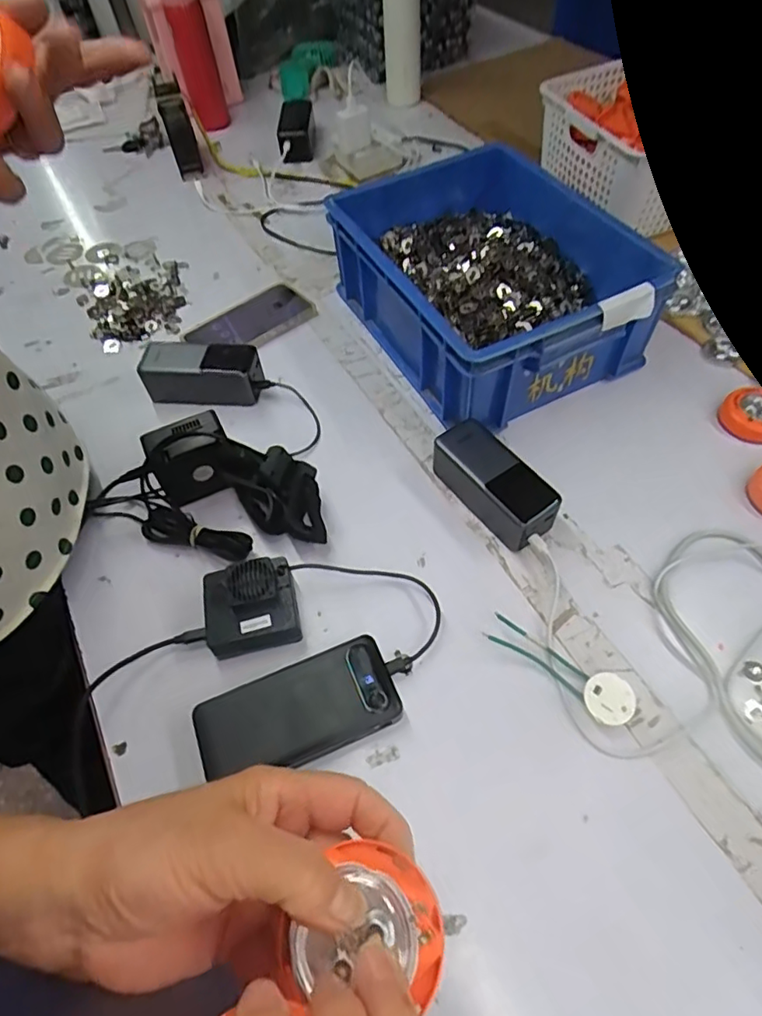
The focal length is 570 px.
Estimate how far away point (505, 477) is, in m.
0.529
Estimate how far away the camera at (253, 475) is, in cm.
55.3
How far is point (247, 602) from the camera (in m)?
0.476
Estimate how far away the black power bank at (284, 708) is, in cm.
45.7
